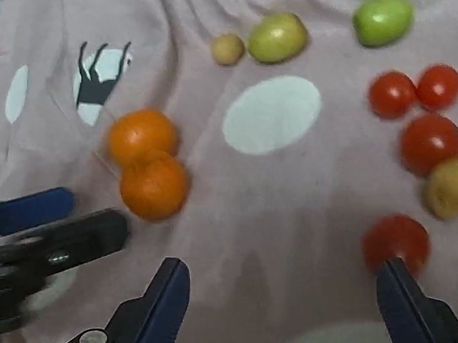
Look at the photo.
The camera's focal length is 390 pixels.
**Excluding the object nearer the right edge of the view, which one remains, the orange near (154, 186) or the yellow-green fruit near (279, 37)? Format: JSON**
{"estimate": "the orange"}

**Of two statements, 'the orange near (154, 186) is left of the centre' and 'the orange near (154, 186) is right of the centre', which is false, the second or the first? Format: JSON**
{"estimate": "the second"}

